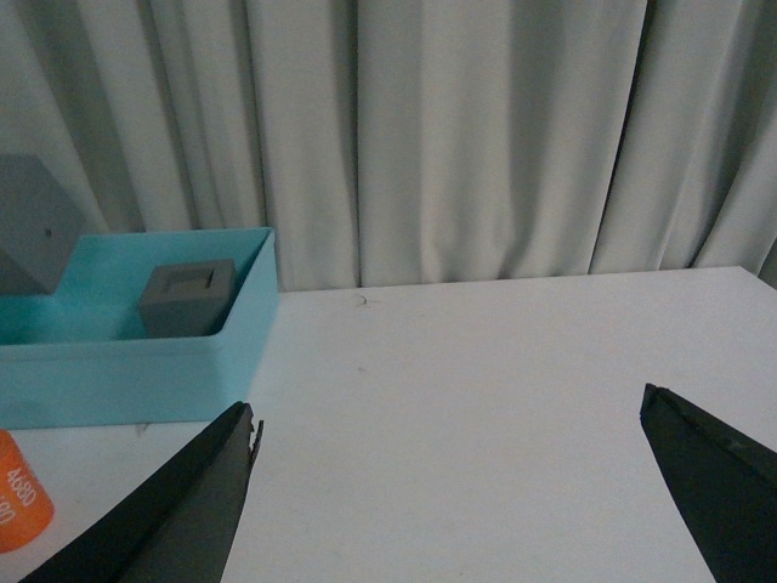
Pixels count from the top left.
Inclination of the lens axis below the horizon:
30 degrees
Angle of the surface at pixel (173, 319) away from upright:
2 degrees
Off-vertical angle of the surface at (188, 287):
84 degrees
